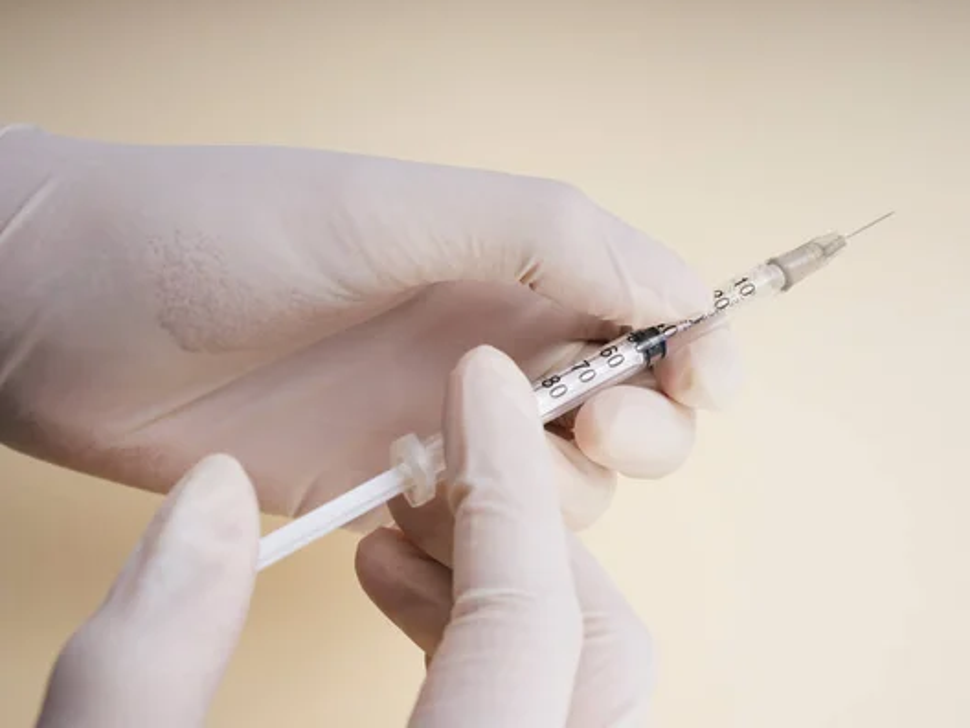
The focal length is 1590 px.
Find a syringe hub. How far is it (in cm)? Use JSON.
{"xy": [807, 258], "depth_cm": 29.3}
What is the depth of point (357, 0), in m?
0.389
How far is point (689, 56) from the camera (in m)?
0.379
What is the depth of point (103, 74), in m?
0.375
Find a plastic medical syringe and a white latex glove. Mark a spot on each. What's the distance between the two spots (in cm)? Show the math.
Plastic medical syringe: at (555, 394), depth ≈ 28.2 cm
White latex glove: at (463, 620), depth ≈ 24.8 cm
Offset in the image plane ≈ 3.7 cm
Depth offset = 28.2 - 24.8 = 3.4 cm
Distance = √(offset in the image plane² + depth offset²) = √(3.7² + 3.4²) = 5.0 cm
